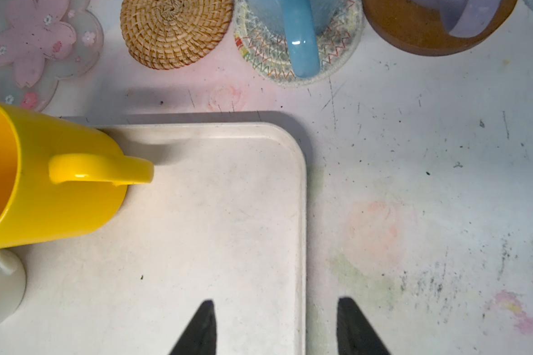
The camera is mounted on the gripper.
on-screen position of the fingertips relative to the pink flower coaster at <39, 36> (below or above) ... Below.
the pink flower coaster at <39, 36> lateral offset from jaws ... 9 inches to the left.
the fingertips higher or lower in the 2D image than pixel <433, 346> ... Higher.
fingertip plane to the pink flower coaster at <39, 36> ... 10 inches.
